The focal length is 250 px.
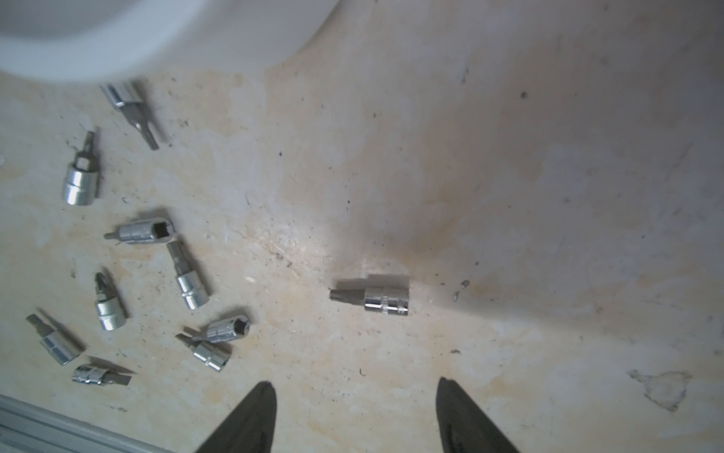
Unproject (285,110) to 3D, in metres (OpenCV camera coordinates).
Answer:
(-0.028, -0.047, 0.099)

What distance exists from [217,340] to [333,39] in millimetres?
149

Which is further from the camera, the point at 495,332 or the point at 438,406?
the point at 495,332

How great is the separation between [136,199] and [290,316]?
9.5cm

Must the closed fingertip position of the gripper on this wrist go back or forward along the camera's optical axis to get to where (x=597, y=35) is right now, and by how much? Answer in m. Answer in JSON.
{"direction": "back", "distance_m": 0.020}

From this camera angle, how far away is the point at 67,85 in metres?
0.112

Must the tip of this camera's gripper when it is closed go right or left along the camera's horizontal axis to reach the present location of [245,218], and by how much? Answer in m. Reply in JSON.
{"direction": "left", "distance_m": 0.054}

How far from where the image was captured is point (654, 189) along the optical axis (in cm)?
8.7

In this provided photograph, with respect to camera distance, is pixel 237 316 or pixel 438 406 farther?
pixel 237 316

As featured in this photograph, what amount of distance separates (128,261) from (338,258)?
125mm

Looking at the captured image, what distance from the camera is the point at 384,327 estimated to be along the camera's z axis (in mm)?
128

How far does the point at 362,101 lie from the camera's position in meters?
0.093

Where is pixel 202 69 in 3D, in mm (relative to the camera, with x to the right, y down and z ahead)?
(-60, -62, 99)

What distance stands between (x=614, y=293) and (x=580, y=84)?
77 mm

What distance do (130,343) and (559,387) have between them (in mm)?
257

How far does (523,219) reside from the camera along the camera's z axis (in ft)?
0.322

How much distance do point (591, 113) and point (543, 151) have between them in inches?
0.64

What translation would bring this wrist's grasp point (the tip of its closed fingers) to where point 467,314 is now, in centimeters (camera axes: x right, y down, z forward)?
(5.0, -1.8, 2.2)

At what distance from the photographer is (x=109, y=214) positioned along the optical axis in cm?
13.4

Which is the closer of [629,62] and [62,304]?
[629,62]

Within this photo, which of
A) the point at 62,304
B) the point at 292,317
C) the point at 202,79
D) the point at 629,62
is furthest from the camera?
the point at 62,304

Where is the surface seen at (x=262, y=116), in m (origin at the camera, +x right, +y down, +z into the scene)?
(-0.038, -0.045, 0.101)

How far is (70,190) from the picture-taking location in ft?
0.396

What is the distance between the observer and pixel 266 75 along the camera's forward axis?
0.096 metres

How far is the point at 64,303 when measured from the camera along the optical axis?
0.169 metres

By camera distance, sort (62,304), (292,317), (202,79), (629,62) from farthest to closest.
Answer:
(62,304), (292,317), (202,79), (629,62)

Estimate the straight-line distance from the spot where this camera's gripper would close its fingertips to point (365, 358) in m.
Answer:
0.044
